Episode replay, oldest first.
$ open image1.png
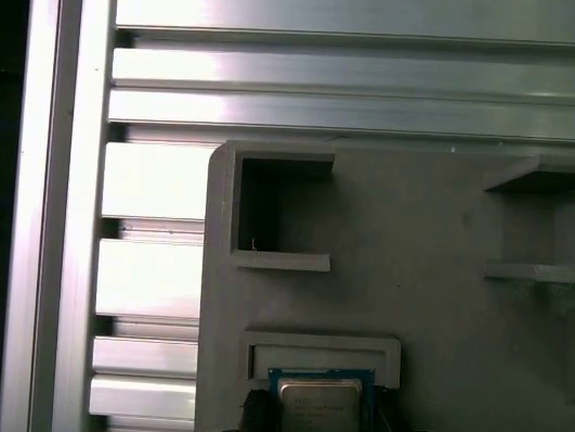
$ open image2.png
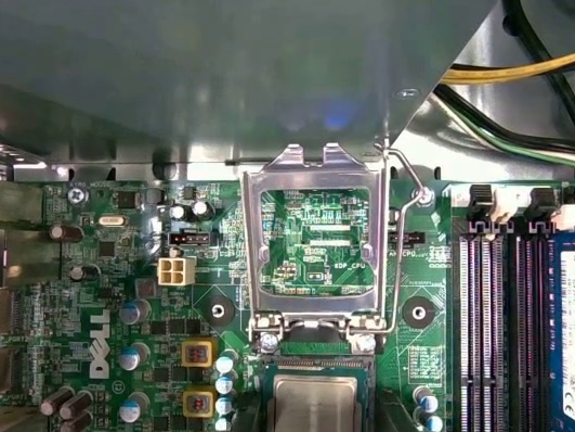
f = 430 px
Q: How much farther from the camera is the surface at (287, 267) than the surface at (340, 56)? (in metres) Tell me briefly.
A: Close to 0.083 m.
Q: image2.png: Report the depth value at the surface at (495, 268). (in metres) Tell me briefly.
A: Roughly 0.154 m from the viewpoint.
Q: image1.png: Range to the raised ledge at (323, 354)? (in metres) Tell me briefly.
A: Its depth is about 0.154 m.
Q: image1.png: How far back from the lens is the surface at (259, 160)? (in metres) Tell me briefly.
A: Looks like 0.138 m.
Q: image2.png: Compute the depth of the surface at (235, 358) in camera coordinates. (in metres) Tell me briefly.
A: Looks like 0.159 m.
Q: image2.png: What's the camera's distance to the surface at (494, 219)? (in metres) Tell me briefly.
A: Roughly 0.146 m.
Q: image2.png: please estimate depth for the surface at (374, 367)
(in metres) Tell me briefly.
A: The depth is 0.157 m.
